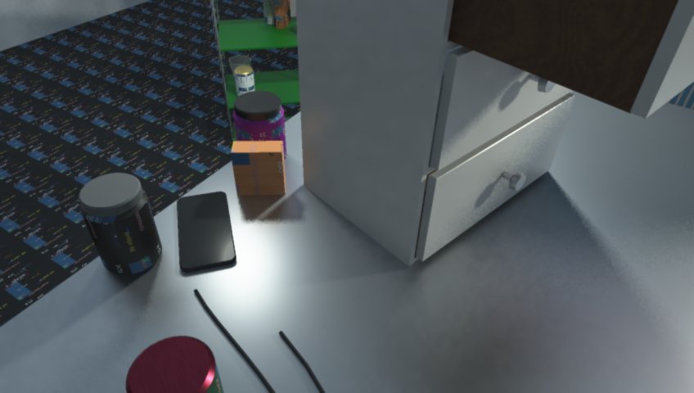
Operator: How far does the camera sit from the box near (259, 168), in centimeters? No need to be exact.
Robot: 75cm.
Operator: What's the z-distance of the spot at pixel (458, 60) from the camera, in centimeters? No need to be exact.
Robot: 49cm.
Operator: What depth does the camera see the jar near (259, 118) at, in centimeters? No need to be exact.
Robot: 76cm.
Operator: How far is it from the box near (259, 168) over to the phone near (205, 232), in centimeters? No need to be exact.
Robot: 12cm.
Operator: What distance separates the jar near (259, 118) from the spot at pixel (458, 60), in centimeters? No need to be exact.
Robot: 37cm.
Operator: distance from camera to the phone near (205, 232), in centimeters? No need to be exact.
Robot: 70cm.
